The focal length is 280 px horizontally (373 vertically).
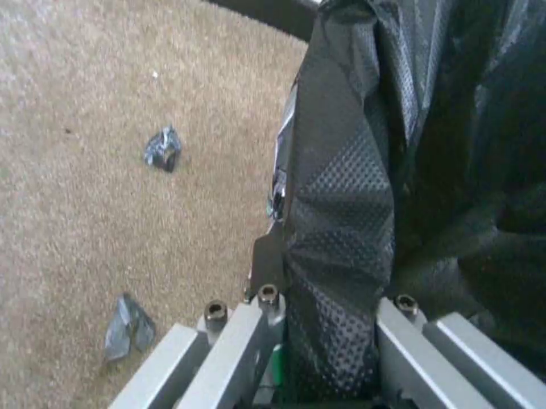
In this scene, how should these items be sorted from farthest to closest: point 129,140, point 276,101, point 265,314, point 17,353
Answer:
point 276,101 → point 129,140 → point 17,353 → point 265,314

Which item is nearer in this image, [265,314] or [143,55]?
[265,314]

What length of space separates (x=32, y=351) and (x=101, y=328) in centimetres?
5.5

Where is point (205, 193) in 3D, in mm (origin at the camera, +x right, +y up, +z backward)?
(-81, 12, -334)

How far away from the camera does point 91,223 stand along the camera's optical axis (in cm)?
28.6

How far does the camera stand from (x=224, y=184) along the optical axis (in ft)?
1.13

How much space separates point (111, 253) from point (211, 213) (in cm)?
10.9

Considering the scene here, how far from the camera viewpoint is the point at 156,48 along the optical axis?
1.170ft

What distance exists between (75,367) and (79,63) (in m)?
0.25

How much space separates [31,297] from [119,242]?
0.266ft

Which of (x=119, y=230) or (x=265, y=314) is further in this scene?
(x=119, y=230)

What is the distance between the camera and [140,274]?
0.29 meters

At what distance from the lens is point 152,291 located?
0.954 ft

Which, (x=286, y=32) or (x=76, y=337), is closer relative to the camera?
(x=76, y=337)

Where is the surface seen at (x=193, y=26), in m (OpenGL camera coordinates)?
(-0.111, 0.189, -0.382)

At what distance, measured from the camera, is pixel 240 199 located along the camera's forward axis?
348 millimetres

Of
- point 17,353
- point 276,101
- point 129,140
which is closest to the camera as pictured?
point 17,353

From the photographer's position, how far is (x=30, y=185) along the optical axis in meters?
0.28

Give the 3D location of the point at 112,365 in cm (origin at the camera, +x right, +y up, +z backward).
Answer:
(-15.5, -11.5, -26.5)

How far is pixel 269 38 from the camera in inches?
16.56

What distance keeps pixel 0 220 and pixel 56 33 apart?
0.17m

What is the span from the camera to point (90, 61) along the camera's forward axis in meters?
0.32

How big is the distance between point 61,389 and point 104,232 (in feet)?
0.37
